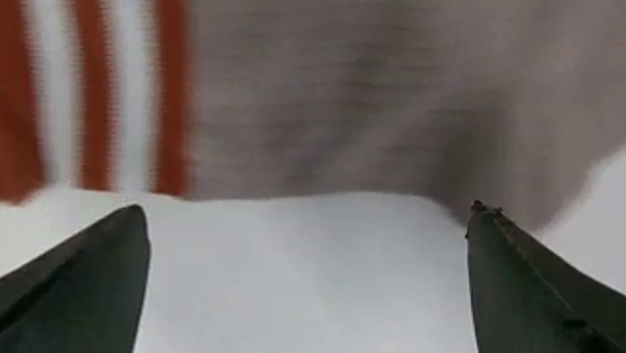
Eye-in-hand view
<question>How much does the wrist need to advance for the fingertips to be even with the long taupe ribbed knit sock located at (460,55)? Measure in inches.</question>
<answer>~2.9 in</answer>
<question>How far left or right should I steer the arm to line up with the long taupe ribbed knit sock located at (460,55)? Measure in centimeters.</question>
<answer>Right 4.1 cm</answer>
